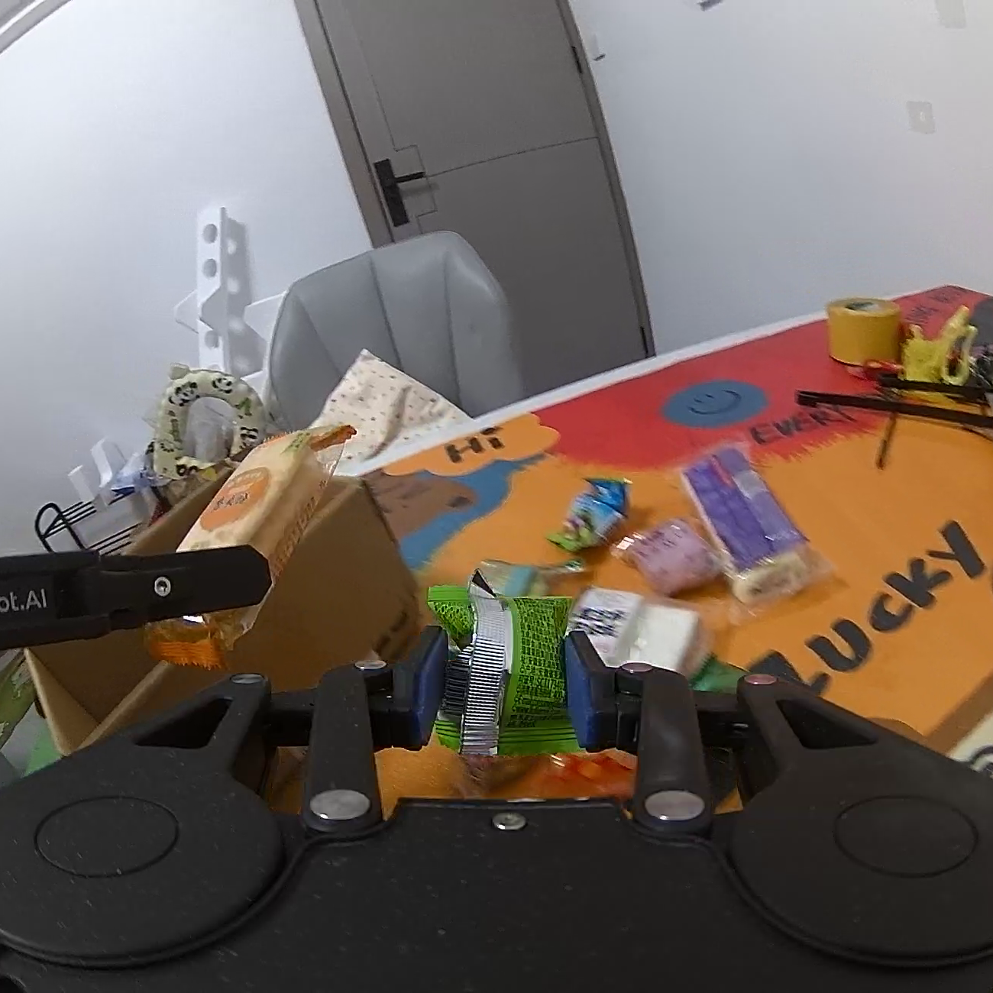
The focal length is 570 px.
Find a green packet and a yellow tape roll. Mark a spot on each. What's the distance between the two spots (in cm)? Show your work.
Green packet: pixel (502, 705), depth ≈ 12.4 cm
Yellow tape roll: pixel (864, 329), depth ≈ 44.1 cm
Offset in the image plane ≈ 39.3 cm
Depth offset = 44.1 - 12.4 = 31.7 cm
Total distance = sqrt(offset in the image plane^2 + depth offset^2) = sqrt(39.3^2 + 31.7^2) = 50.5 cm
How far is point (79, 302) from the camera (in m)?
1.515
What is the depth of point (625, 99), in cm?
141.8
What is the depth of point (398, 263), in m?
1.031
